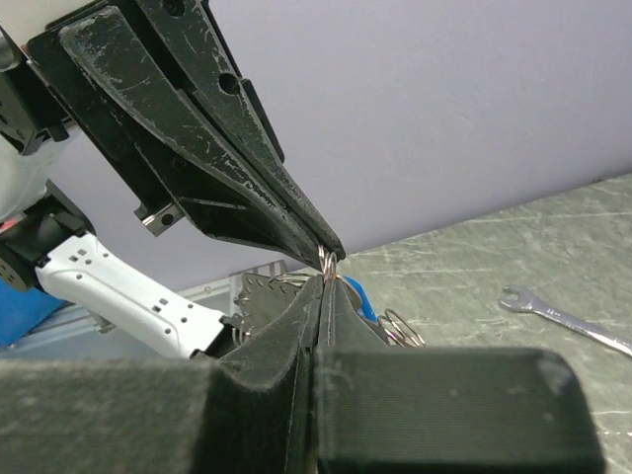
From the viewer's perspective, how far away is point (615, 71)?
2.148 ft

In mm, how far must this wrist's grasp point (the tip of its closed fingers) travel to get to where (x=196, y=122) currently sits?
79

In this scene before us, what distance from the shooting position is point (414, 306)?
0.607 m

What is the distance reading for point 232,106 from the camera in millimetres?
168

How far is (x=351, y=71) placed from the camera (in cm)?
59.4

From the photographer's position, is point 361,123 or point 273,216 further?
point 361,123

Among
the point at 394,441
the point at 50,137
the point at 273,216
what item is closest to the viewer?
the point at 394,441

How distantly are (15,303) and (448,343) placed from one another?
2.312 feet

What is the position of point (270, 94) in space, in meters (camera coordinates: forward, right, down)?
(0.594, -0.063, -0.197)

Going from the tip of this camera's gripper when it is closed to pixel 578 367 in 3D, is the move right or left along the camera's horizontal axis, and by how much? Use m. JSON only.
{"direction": "right", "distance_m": 0.296}

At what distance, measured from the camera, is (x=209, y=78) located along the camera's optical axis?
0.166 m

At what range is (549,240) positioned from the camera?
0.646 metres

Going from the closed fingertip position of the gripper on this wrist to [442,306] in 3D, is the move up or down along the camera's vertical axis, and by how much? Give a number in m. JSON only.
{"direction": "down", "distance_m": 0.080}

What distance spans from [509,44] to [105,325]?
0.772m

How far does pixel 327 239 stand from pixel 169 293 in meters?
0.337

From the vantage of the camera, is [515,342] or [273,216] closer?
[273,216]

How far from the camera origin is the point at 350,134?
2.118 ft

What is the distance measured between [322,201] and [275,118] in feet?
0.517

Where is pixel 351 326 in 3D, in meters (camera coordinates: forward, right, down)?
(0.096, 0.008, 0.020)

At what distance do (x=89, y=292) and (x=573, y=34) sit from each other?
0.730 metres

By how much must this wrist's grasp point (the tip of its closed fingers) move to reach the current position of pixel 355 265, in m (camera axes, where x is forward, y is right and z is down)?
(0.563, 0.062, 0.029)

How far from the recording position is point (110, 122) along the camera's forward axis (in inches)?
6.79

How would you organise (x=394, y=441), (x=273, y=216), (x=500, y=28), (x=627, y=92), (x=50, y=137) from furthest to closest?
(x=627, y=92)
(x=500, y=28)
(x=50, y=137)
(x=273, y=216)
(x=394, y=441)

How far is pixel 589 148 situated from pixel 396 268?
416 millimetres

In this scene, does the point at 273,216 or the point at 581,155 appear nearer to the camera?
the point at 273,216

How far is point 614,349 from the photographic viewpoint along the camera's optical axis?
0.475m

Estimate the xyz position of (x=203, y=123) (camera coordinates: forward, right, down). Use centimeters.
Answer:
(16.5, -4.2, -4.3)
